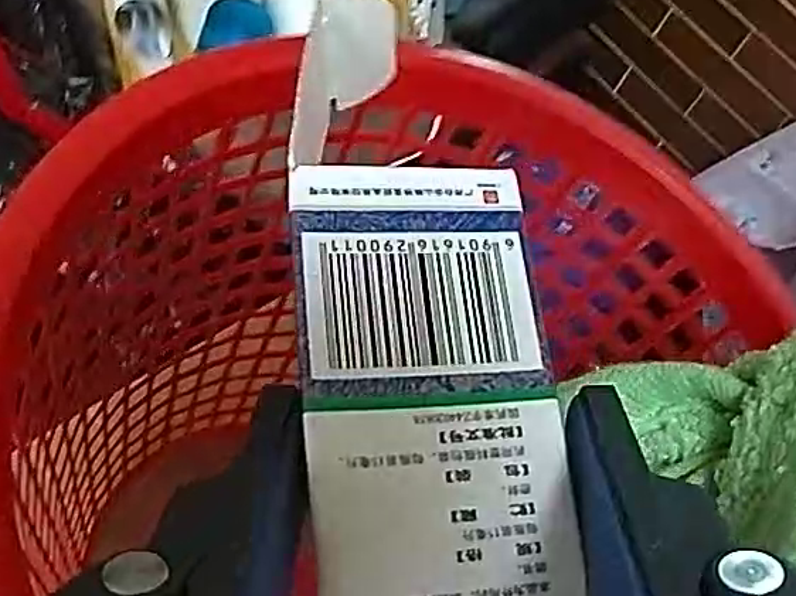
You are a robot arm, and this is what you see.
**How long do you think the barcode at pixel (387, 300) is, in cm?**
~3.0 cm

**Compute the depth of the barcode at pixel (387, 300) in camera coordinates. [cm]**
~11.2 cm

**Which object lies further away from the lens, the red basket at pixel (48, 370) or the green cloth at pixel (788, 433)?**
the red basket

